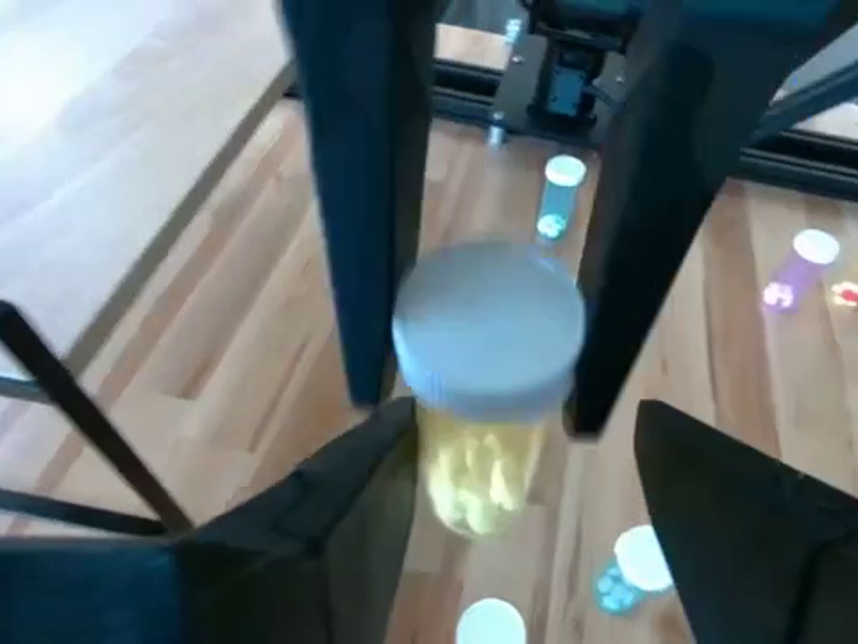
| fingertip distance (the yellow bottle seen at (488, 324)) | 1.4 inches |
